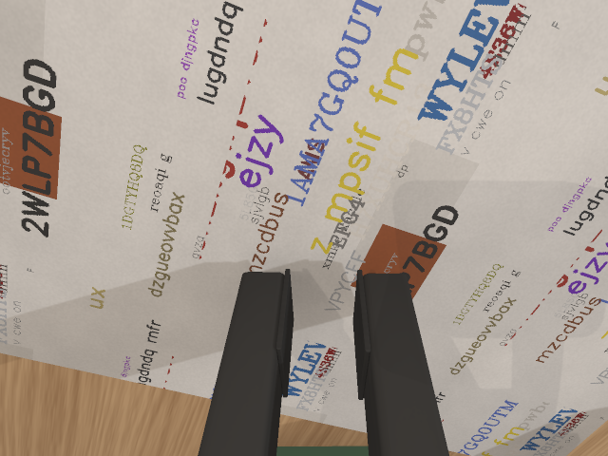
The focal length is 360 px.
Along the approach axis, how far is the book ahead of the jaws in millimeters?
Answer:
12 mm.
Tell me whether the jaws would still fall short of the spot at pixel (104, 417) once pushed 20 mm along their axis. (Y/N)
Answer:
N.
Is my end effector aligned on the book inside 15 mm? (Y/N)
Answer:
N.
